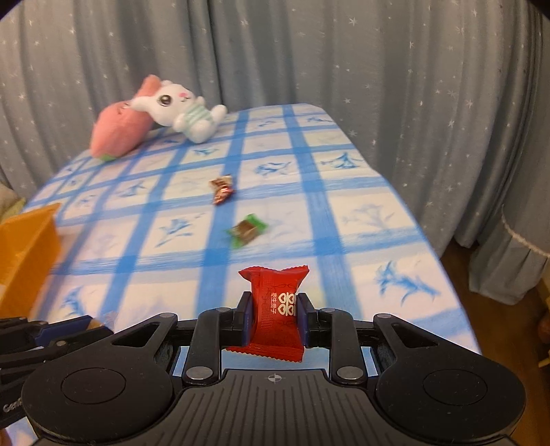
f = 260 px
1. Which of the red snack located at column 275, row 336 or the green snack located at column 251, row 226 could a straight wire from the camera reach using the shorter length?
A) the red snack
B) the green snack
A
2. In a y-up frame laid over the photo, is the y component of the offset vector from the red snack located at column 275, row 336 toward the green snack located at column 251, row 226 negative or positive?
A) negative
B) positive
B
